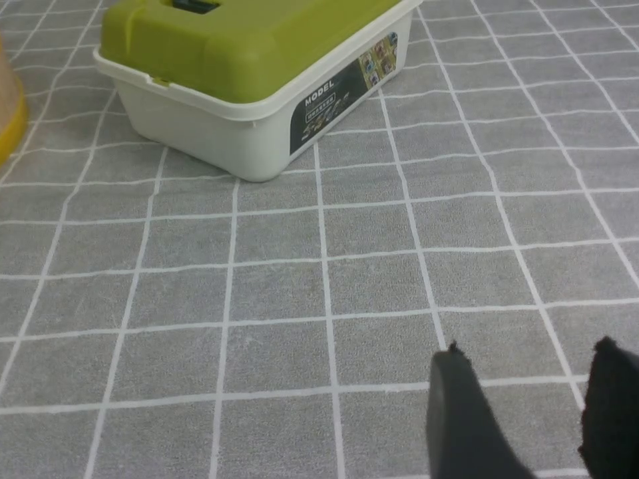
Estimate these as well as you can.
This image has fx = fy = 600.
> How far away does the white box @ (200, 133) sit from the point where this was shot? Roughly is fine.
37 cm
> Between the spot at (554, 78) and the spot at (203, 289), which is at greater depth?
The spot at (554, 78)
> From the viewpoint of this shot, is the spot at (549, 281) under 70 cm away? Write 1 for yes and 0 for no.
1
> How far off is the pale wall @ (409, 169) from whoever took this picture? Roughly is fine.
No pale wall in view
